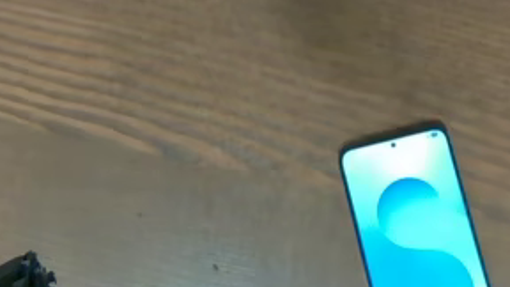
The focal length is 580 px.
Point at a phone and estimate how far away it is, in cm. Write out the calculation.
Position in the image: (427, 279)
Endpoints: (366, 270), (476, 243)
Span in the image = √((476 - 366)² + (270 - 243)²) = 113 px
True span ≈ 7.3 cm
Distance = focal length × true span / span in the image = 580 × 7.3 / 113 = 37.5 cm
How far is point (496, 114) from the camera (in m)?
0.397
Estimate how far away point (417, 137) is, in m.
0.383
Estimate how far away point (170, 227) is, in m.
0.372
